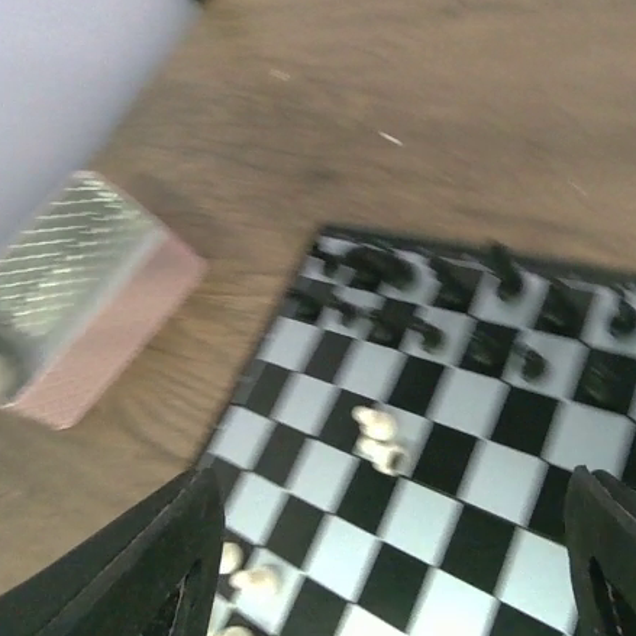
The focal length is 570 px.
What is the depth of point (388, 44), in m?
0.51
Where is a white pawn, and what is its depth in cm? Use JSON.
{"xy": [378, 425], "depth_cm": 30.5}
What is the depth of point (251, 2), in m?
0.67
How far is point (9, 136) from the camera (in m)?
0.63
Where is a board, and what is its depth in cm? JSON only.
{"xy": [439, 555], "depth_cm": 26.7}
